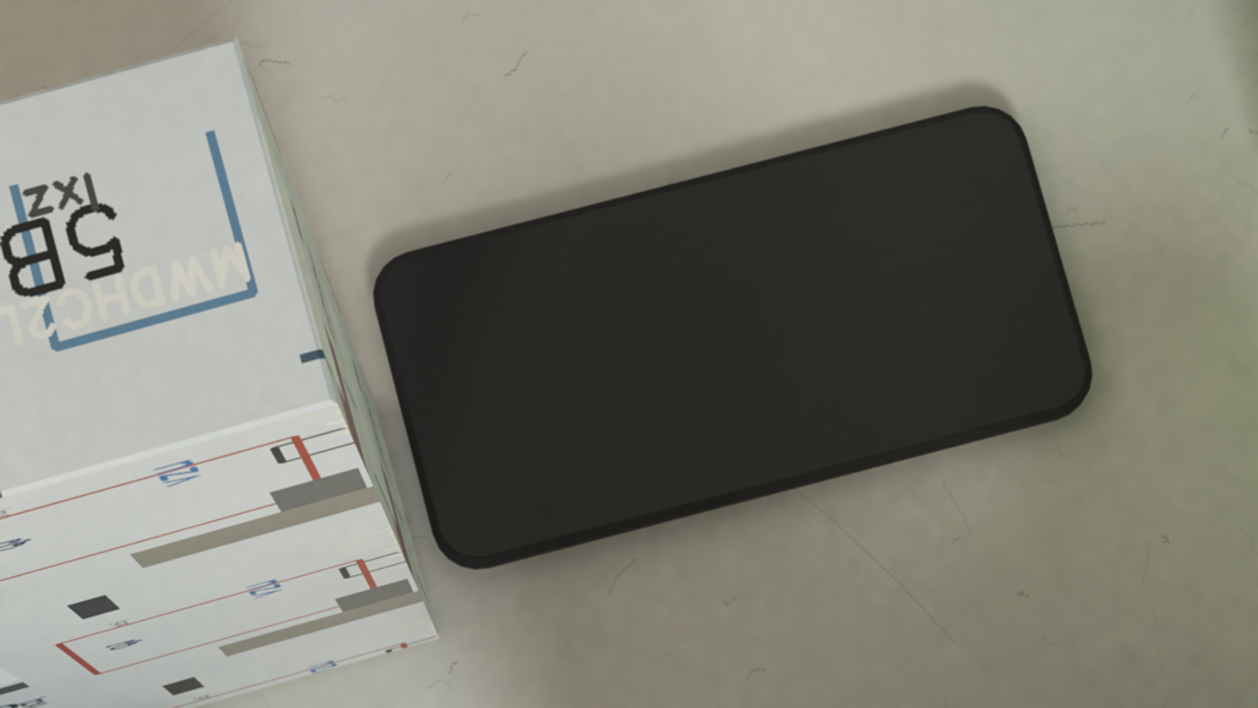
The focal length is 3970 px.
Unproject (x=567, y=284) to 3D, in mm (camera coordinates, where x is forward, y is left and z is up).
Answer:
(889, 14, 16)

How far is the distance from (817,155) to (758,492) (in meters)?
0.078

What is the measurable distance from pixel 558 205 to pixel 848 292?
6.9cm

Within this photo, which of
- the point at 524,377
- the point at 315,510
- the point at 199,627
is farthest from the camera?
the point at 524,377

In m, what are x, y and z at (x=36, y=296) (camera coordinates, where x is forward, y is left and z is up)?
(0.579, 0.086, 0.008)

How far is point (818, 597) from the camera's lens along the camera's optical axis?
88.5 cm

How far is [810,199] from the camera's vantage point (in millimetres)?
893

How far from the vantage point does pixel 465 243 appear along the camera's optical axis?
891 millimetres

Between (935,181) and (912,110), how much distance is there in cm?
2.1

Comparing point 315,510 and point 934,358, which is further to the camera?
point 934,358

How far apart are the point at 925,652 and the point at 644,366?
0.089 m

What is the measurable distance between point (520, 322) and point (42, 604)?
227 millimetres

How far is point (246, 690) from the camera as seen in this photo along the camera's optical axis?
0.876 metres

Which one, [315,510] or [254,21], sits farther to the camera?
[254,21]

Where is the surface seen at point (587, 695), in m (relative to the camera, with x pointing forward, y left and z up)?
(0.881, 0.009, -0.076)

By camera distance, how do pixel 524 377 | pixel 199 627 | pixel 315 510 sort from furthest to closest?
pixel 524 377
pixel 199 627
pixel 315 510

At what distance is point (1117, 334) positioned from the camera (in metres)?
0.896

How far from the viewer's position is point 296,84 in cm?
90.6

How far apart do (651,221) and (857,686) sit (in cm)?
11.4

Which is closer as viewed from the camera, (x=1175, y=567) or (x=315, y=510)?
(x=315, y=510)

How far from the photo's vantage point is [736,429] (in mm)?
883

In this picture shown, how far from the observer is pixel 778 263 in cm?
89.0

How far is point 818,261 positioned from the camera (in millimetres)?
890
